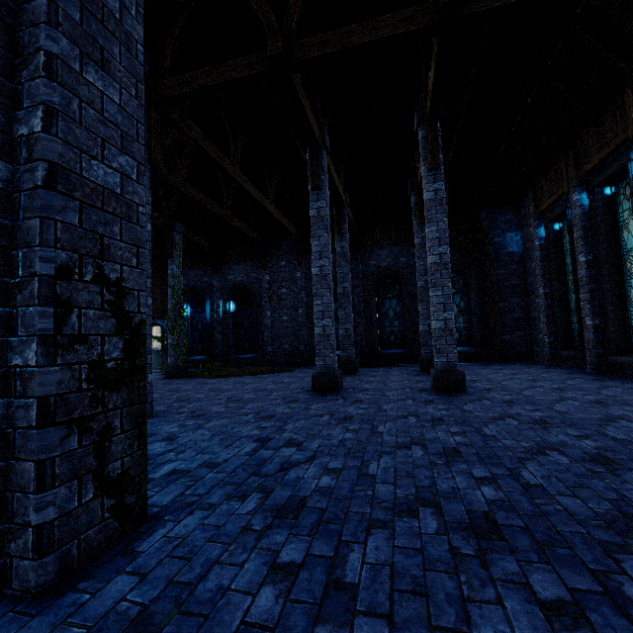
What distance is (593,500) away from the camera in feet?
8.55

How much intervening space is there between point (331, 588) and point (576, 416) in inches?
204

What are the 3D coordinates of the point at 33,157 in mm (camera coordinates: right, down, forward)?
(-1813, -1016, 2025)

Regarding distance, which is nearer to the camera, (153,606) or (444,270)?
(153,606)

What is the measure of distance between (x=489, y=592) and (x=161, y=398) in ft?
28.6

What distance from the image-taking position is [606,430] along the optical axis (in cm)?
432

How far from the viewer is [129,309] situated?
255 cm

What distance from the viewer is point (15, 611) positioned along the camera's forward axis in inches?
69.3

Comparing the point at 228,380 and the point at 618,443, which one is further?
the point at 228,380

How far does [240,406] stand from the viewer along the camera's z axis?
281 inches

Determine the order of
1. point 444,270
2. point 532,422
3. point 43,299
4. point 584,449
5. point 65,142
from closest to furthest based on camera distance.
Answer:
point 43,299 < point 65,142 < point 584,449 < point 532,422 < point 444,270

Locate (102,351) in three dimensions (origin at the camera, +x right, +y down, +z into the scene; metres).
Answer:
(-1.55, 0.25, 2.29)

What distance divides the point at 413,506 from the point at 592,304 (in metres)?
10.4

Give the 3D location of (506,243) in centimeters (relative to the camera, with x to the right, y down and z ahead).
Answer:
(870, -332, 1446)

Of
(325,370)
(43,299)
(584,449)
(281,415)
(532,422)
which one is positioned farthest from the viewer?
(325,370)

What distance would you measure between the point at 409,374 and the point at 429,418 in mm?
6192

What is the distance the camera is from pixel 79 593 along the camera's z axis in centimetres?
187

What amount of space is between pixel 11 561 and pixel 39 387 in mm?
1041

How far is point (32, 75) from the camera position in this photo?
2.07 meters

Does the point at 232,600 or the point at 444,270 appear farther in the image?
the point at 444,270

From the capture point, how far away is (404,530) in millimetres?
2328

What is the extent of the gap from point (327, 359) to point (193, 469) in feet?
16.5

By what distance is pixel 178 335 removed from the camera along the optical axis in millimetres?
14258
